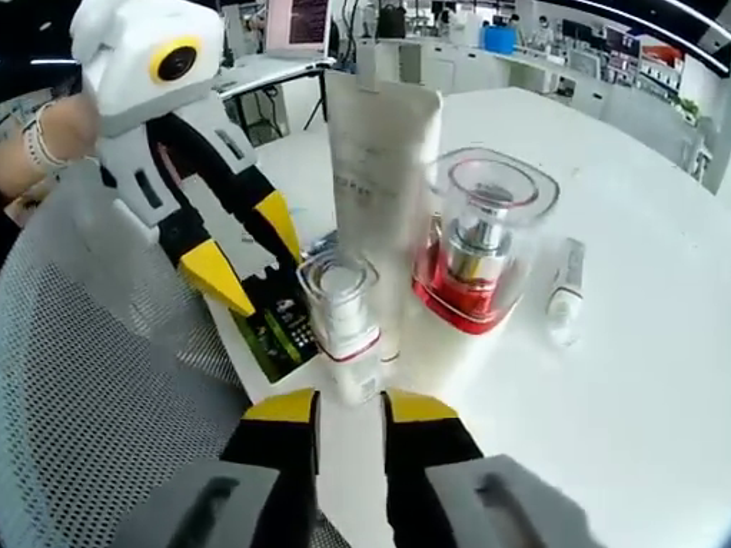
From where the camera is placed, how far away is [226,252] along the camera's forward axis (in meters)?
0.307

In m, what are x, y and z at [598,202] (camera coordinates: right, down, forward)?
(0.360, -0.102, 0.351)

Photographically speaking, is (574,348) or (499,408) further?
(574,348)

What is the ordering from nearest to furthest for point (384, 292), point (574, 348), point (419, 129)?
point (419, 129) < point (384, 292) < point (574, 348)

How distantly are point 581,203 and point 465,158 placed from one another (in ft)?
1.279

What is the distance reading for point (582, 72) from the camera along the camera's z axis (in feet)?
6.366

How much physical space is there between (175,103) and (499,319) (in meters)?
0.192

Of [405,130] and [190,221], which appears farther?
[190,221]

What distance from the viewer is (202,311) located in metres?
0.262

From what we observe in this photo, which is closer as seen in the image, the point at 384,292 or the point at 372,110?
the point at 372,110

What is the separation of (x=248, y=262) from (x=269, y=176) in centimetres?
18.5

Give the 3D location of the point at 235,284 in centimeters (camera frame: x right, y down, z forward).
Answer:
(-6.6, 0.6, 14.4)

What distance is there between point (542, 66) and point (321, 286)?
8.709 ft

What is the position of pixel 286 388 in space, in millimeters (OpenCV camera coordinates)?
(-56, 84, 203)

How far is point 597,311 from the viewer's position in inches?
8.99

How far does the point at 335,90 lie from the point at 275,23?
0.761 m

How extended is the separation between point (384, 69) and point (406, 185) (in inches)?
149.66

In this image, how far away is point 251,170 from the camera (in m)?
0.162

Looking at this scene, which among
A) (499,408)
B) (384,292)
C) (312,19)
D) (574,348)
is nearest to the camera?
(384,292)

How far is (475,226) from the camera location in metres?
0.082

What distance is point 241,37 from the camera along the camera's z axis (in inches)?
105.27

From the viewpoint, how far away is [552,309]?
22.2 centimetres

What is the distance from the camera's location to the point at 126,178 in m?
0.112
